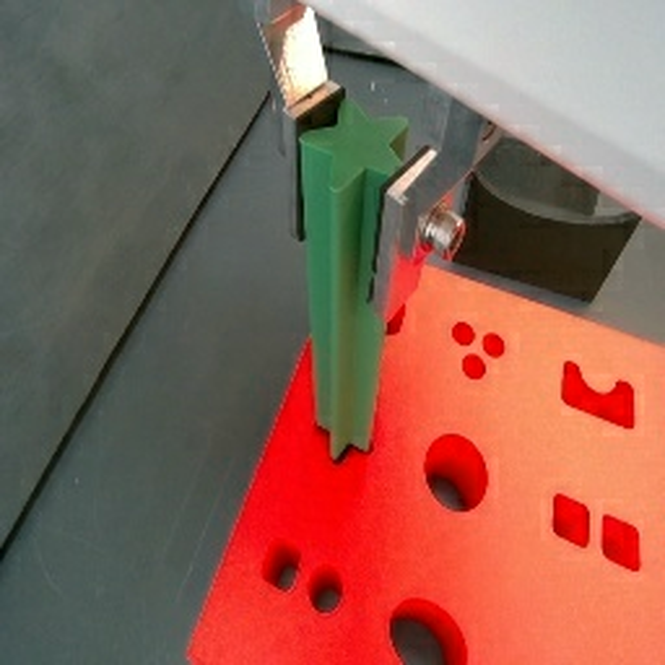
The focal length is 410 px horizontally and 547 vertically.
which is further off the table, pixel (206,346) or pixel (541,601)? pixel (541,601)
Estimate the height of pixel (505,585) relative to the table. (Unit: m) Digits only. 0.049
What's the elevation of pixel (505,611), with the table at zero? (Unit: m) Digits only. 0.049
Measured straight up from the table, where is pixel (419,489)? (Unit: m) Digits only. 0.049
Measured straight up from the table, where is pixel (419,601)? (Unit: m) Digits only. 0.045
